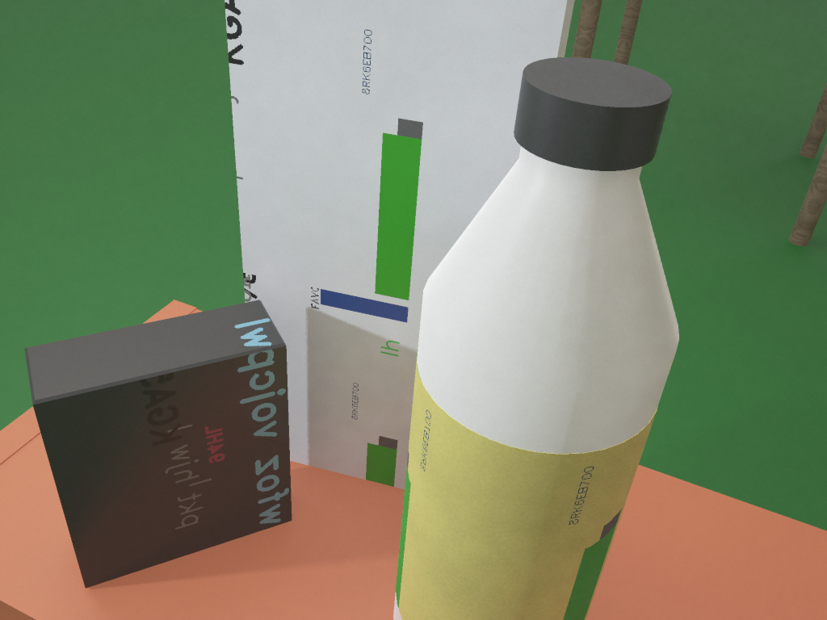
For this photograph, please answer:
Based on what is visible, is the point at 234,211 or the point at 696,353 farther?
the point at 234,211

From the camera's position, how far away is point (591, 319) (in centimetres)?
16.2

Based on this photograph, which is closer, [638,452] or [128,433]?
[638,452]

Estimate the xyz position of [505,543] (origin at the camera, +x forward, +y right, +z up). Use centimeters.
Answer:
(19.4, 2.3, -5.9)

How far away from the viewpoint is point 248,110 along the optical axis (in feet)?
0.763

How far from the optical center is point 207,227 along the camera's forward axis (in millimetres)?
1084

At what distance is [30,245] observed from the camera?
101.5 centimetres

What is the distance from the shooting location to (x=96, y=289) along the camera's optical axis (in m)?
0.943

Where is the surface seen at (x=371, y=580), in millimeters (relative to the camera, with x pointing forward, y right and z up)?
(272, -15, -96)

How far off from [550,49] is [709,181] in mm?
1236

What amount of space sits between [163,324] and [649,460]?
2.060 ft

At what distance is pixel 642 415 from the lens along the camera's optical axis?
0.178 m

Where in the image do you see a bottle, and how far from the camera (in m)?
(539, 360), 0.163 m

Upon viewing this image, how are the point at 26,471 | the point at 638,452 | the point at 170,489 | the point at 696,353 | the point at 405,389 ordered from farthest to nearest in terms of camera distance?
the point at 696,353, the point at 26,471, the point at 405,389, the point at 170,489, the point at 638,452

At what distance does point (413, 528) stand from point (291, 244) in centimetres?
10.0

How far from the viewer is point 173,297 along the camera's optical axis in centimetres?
94.0

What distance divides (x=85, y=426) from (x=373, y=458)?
4.46 inches

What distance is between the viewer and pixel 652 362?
17.0 cm
